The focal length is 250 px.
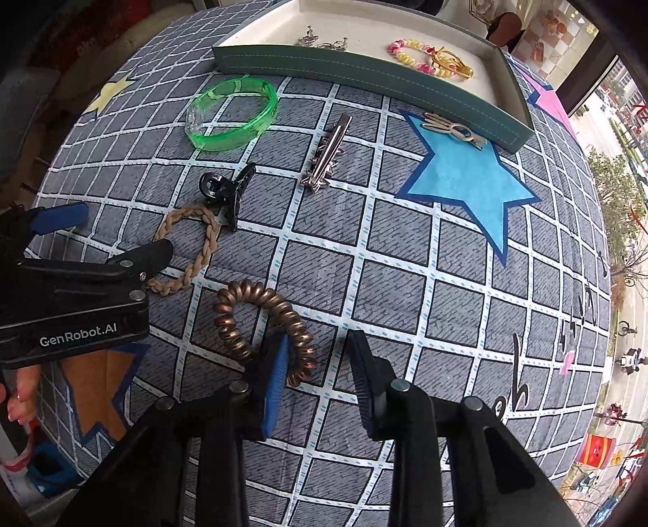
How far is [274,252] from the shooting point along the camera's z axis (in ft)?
0.44

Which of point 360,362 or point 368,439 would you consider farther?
point 368,439

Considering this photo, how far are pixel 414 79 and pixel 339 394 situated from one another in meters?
0.22

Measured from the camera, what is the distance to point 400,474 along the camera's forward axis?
0.04m

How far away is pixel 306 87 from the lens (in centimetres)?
16.0

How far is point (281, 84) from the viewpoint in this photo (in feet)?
0.53

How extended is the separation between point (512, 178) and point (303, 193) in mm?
168

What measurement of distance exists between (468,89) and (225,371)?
1.022 feet

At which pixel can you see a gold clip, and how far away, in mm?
(454, 130), 149 mm

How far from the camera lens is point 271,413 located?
7.3 centimetres

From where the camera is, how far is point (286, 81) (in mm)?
163

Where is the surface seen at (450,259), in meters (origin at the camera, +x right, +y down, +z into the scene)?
(0.079, -0.010, 0.133)

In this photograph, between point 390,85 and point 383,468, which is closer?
point 383,468

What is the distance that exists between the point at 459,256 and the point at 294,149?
0.407 feet

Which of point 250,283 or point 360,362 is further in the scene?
point 250,283

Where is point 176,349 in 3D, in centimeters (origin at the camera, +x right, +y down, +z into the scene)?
(-8.3, 4.3, 12.6)

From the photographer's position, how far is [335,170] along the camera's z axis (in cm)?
14.5

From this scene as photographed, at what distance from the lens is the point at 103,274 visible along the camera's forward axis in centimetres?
7.5

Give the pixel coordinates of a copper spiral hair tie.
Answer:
(263,324)
